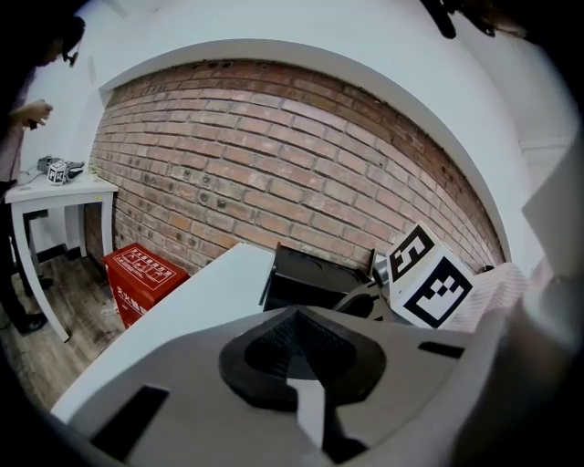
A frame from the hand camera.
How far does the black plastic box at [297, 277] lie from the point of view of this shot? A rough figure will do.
The black plastic box at [297, 277] sits about 22 cm away.
